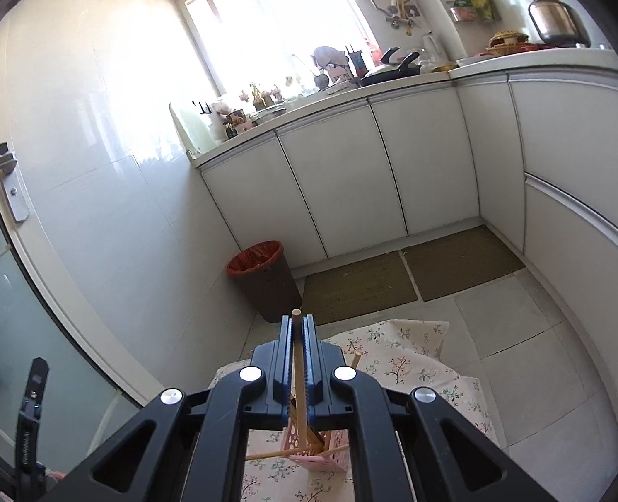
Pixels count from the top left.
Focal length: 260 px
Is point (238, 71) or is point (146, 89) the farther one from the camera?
Point (238, 71) sits farther back.
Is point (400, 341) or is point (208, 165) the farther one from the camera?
Point (208, 165) sits farther back.
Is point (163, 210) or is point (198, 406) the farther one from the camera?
Point (163, 210) sits farther back.
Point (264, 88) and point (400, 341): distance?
Straight line: 1.600 m.
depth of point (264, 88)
1.388 m or so.
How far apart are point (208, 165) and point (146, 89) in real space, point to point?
It's about 0.492 m.
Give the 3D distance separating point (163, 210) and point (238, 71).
It comes to 1.208 m.
